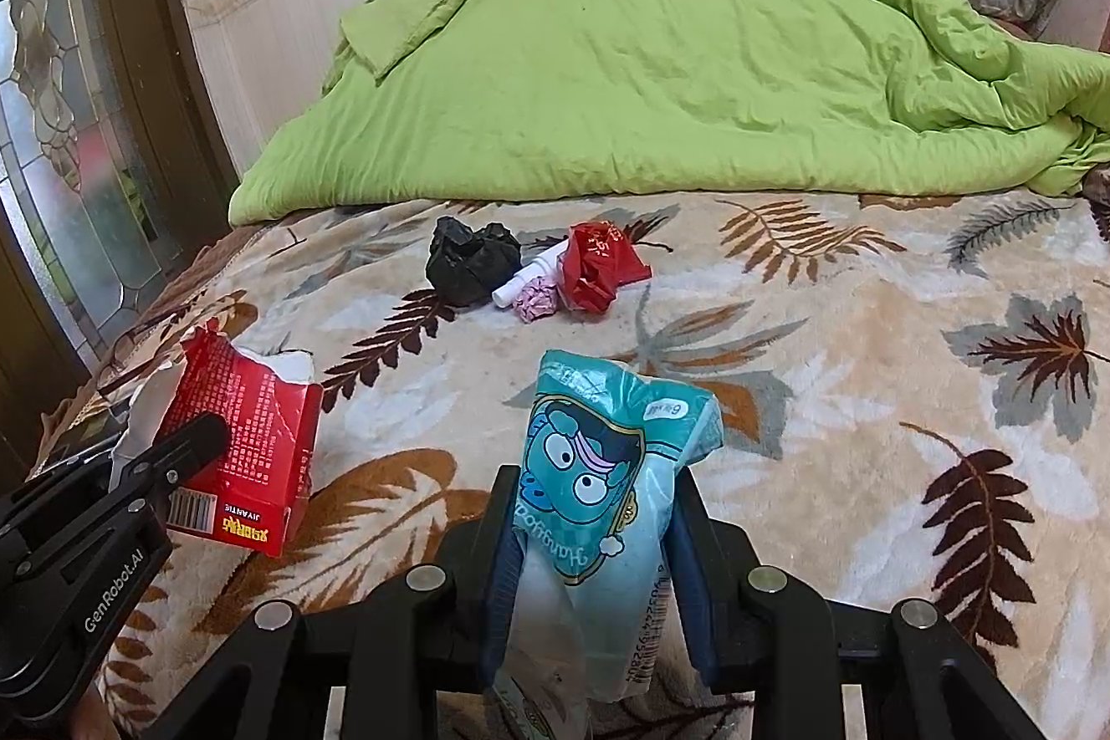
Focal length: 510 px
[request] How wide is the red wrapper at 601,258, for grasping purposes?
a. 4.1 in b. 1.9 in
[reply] b. 1.9 in
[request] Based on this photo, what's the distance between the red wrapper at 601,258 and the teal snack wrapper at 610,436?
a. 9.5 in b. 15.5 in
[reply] a. 9.5 in
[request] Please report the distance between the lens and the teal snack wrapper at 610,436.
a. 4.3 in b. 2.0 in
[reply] a. 4.3 in
